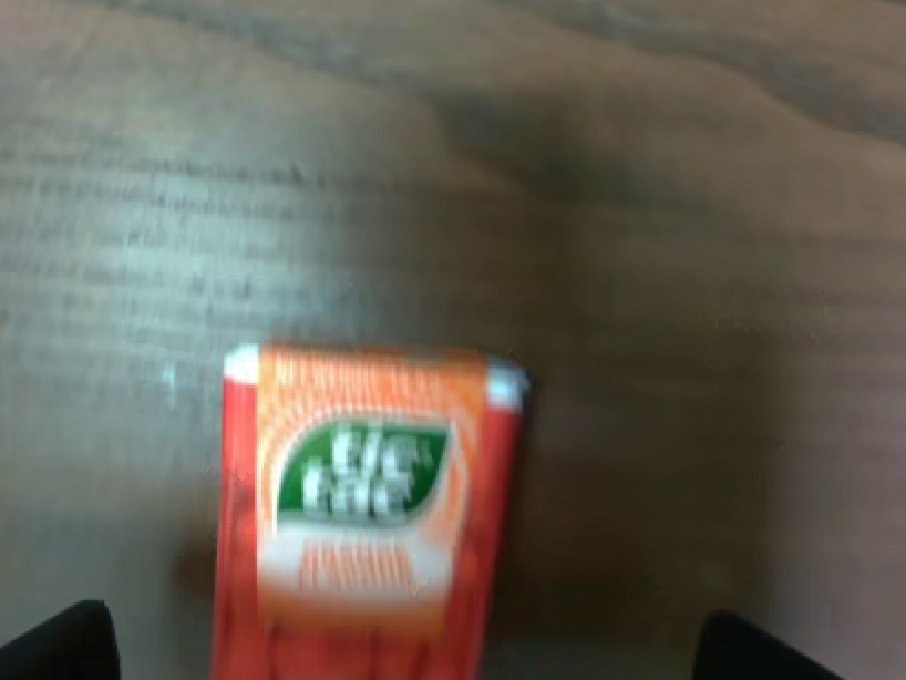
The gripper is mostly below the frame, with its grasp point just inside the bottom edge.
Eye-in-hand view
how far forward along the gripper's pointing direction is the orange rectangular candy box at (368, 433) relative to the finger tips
0.011 m
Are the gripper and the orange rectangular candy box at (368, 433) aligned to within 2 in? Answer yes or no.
Yes
